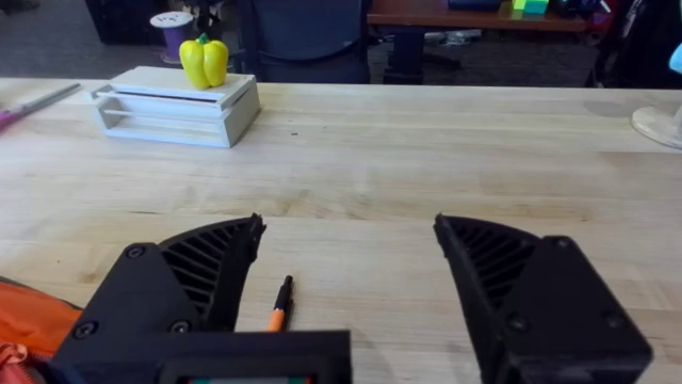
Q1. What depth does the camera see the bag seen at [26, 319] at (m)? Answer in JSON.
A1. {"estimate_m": 0.243}

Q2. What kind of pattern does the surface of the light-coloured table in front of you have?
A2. wood grain

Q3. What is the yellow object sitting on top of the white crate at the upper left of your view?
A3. a yellow bell pepper

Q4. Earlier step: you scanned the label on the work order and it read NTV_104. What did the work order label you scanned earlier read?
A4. NTV_104

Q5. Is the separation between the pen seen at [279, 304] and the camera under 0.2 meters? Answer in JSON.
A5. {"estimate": false}

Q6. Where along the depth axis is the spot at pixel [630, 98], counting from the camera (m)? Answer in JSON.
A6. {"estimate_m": 0.603}

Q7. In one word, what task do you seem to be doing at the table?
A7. grasping

